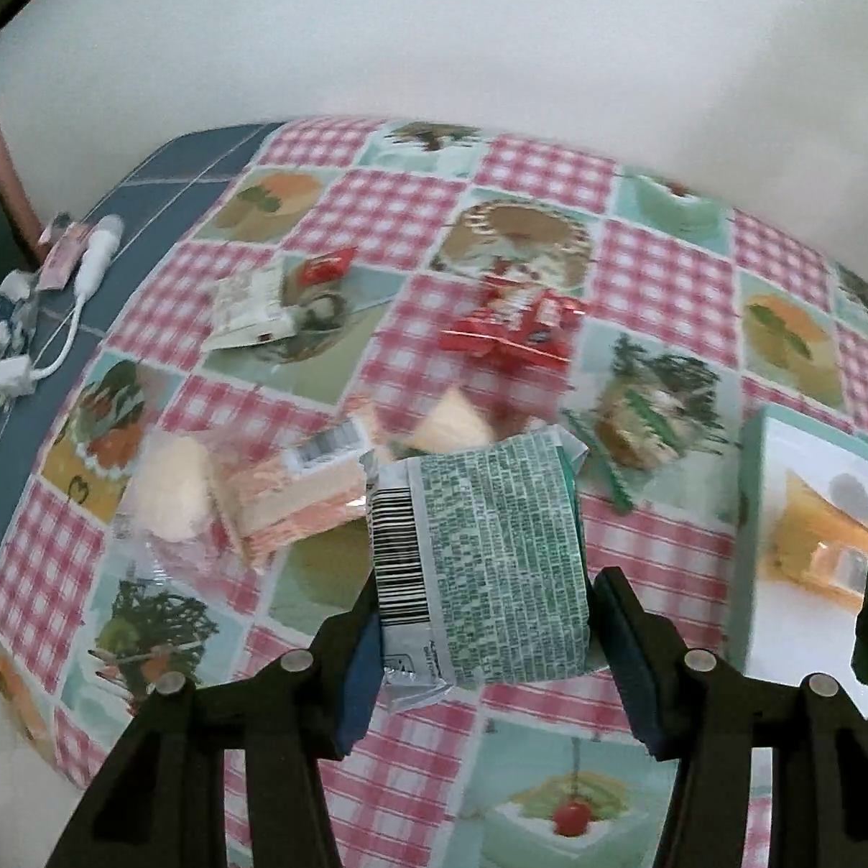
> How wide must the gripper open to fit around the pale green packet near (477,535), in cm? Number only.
4.9
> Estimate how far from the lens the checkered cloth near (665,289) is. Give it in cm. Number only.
30.8
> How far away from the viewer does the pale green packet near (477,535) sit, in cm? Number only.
10.1
